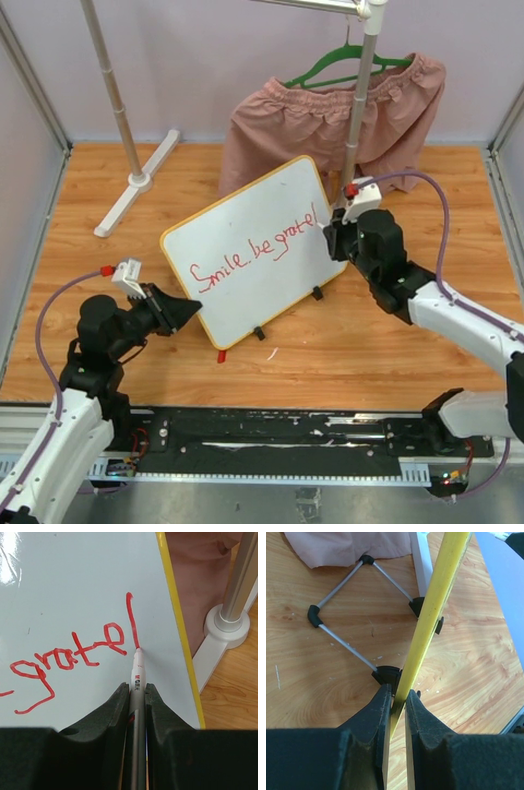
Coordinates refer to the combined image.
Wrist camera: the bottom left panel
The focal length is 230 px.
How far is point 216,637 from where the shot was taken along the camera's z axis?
29.2 cm

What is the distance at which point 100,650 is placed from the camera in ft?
0.611

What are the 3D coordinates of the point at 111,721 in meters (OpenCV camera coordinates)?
(-0.006, 0.023, 0.087)

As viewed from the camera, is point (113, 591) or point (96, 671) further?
point (96, 671)

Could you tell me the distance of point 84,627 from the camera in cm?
17.5

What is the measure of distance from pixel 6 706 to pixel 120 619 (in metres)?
0.125

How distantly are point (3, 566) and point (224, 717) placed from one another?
0.890 ft

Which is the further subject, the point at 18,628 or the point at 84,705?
the point at 84,705

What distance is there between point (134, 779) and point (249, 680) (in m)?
0.256

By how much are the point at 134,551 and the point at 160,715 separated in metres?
0.112

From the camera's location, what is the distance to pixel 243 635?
0.286 meters

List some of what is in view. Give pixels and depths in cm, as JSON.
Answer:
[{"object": "rack post", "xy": [244, 575], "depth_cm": 19.6}]

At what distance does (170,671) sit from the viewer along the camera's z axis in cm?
19.7

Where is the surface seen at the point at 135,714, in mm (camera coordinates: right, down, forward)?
(4, 27, 117)

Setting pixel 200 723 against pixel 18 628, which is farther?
pixel 200 723

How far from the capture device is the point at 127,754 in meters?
0.100

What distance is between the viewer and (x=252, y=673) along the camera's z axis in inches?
11.51

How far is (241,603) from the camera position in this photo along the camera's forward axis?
23.8cm
